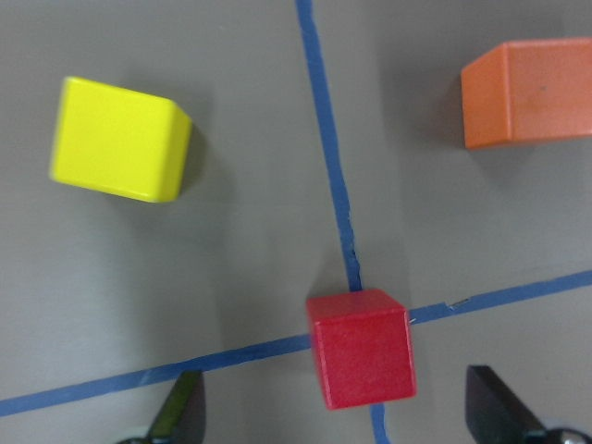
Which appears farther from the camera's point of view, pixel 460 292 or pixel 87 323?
pixel 460 292

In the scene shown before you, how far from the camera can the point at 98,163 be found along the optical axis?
0.214 m

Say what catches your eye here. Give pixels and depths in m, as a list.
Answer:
- red block (362,349): 0.229 m

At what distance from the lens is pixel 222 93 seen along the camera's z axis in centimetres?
26.7

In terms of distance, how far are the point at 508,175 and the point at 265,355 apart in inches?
8.11

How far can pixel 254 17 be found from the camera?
0.267 metres

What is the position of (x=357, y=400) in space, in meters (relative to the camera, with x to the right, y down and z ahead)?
(0.031, 0.096, 0.230)

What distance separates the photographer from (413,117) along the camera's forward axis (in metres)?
0.283

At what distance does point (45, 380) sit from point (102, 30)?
0.735 ft

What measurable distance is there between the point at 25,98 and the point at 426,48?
0.255 meters

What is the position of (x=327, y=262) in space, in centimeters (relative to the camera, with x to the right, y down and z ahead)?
(1.9, 2.7, 28.7)

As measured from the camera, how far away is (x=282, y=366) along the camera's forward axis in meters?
0.290

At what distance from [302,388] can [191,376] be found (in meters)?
0.171

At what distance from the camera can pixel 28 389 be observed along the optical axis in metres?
0.274

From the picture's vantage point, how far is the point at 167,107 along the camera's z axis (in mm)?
218

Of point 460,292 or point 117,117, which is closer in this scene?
point 117,117

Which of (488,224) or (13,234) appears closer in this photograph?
(13,234)

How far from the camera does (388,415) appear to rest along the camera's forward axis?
0.302 meters
